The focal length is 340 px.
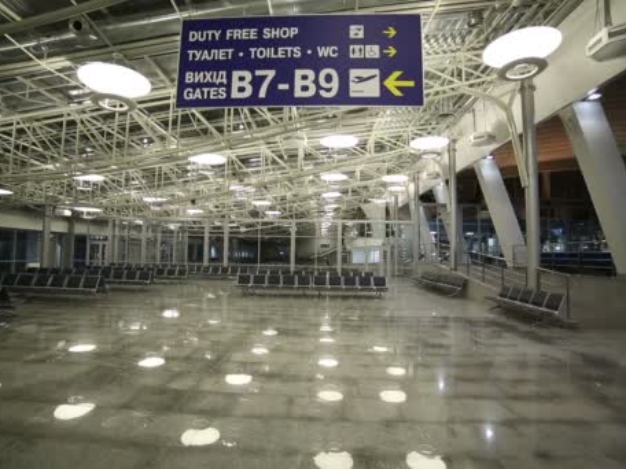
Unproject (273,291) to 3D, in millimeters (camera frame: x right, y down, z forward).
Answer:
(-1838, 2651, 15663)

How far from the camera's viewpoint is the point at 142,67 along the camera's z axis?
8.65 m

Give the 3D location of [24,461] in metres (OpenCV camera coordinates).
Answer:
(-2.39, 1.88, 2.76)

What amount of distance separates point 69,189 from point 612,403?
95.9 ft

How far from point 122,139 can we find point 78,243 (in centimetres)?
2592

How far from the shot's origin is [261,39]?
15.8ft

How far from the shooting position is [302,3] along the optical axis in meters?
6.63

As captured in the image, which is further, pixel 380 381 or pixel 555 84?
pixel 555 84

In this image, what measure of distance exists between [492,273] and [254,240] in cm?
4442

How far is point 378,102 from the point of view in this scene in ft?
15.8

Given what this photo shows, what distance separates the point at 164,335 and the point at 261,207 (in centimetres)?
2264

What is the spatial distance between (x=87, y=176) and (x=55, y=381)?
1174 centimetres

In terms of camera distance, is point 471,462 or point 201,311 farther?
point 201,311

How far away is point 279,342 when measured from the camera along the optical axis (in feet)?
22.3

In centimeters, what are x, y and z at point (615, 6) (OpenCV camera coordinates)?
(703, -531, 795)

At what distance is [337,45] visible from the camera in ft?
15.7

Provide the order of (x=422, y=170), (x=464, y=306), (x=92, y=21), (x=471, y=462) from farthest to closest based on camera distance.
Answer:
(x=422, y=170), (x=464, y=306), (x=92, y=21), (x=471, y=462)

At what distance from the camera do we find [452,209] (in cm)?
1620

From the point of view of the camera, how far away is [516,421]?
142 inches

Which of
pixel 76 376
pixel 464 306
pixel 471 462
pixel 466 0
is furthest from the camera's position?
pixel 464 306

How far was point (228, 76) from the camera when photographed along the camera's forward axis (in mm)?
4852

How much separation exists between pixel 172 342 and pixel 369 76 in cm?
597

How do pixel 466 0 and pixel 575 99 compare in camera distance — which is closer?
pixel 466 0
